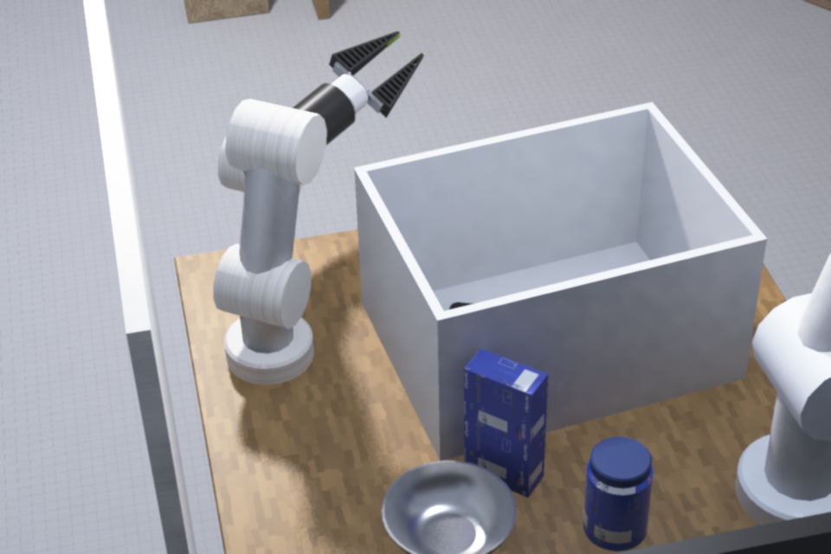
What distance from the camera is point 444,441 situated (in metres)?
1.843

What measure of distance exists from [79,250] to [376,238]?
1.828 meters

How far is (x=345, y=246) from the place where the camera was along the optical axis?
7.133 ft

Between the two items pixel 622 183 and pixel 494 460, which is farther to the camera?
pixel 622 183

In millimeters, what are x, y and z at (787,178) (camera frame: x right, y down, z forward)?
(876, -232, 3746)

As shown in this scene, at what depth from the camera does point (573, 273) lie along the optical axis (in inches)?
83.26

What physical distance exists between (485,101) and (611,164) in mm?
1986

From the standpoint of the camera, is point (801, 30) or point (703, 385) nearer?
point (703, 385)

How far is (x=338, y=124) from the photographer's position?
2113mm

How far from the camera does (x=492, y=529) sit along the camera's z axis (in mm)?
1765

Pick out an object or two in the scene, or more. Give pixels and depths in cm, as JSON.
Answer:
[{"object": "box", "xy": [505, 420], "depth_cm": 175.5}]

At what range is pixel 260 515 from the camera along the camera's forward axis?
5.914ft

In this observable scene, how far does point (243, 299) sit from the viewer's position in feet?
6.230

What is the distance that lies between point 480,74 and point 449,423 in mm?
2399

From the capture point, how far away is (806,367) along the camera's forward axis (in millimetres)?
1628

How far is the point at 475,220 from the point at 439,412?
32.8 cm

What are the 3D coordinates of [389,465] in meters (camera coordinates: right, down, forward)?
(-0.030, 0.220, 1.858)

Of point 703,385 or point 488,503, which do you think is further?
point 703,385
